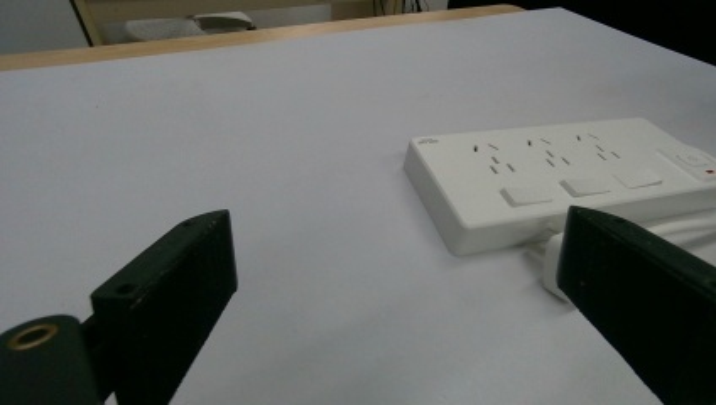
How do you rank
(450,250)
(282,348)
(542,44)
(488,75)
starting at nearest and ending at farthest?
(282,348) → (450,250) → (488,75) → (542,44)

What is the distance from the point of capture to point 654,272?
0.198 ft

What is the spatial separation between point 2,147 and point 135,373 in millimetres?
281

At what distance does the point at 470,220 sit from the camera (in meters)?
0.200

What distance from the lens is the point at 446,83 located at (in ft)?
1.225

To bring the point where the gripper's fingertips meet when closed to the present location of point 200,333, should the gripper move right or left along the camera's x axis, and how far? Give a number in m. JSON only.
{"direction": "left", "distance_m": 0.045}

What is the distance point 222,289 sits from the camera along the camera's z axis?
0.296ft

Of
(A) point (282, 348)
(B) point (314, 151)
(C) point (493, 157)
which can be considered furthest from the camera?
(B) point (314, 151)

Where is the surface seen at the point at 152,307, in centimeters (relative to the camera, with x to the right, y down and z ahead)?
(-3.7, 1.9, 6.6)

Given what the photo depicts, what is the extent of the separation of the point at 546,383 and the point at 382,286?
0.282 ft

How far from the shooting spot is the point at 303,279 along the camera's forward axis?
192mm

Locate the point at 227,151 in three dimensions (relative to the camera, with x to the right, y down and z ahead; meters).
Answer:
(-0.095, -0.038, 0.265)

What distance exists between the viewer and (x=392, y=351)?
0.167 meters

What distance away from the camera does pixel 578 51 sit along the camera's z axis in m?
0.470

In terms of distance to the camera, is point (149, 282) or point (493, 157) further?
point (493, 157)

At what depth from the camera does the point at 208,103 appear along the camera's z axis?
1.014 feet

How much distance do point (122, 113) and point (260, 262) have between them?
0.626 feet

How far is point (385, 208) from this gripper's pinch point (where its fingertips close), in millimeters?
122

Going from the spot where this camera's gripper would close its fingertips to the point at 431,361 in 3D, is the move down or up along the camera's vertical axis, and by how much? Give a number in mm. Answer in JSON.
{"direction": "down", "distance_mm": 65}

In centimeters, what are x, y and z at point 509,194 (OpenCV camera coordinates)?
(8.8, -0.5, 21.4)

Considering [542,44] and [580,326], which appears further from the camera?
[542,44]

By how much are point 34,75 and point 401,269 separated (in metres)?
0.358

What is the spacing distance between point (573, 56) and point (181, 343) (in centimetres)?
53.2

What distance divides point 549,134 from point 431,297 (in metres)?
0.166

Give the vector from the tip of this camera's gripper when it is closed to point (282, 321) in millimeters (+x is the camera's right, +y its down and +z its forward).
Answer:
(-45, 49, 60)

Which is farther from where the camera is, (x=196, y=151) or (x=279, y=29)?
(x=279, y=29)

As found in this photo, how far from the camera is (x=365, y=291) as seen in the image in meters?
0.190
